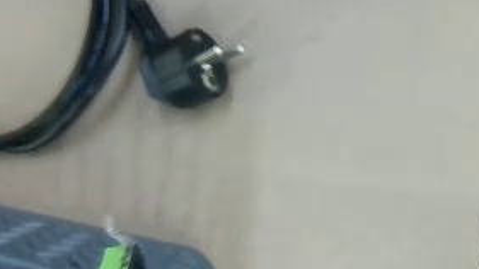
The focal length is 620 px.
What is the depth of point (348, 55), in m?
0.32
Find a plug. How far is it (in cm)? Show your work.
Pixel: (183, 68)
Opposite edges: (146, 51), (228, 85)
Apparent size = √((228 - 146)² + (85 - 51)²) = 89 px
Physical size ≈ 4.5 cm
Depth = focal length · physical size / apparent size = 620 · 4.5 / 89 = 31.3 cm
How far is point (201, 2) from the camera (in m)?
0.32
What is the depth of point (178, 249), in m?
0.33
